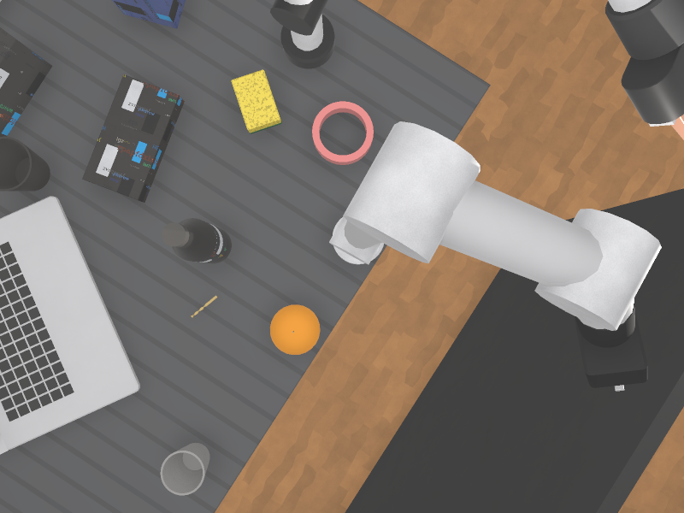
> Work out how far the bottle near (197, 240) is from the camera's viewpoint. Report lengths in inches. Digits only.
31.9
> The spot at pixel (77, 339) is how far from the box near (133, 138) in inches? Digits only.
13.0
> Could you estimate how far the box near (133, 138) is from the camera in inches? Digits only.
37.6
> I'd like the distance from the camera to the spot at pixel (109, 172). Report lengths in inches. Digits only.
37.5
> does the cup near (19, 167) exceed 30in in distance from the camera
yes
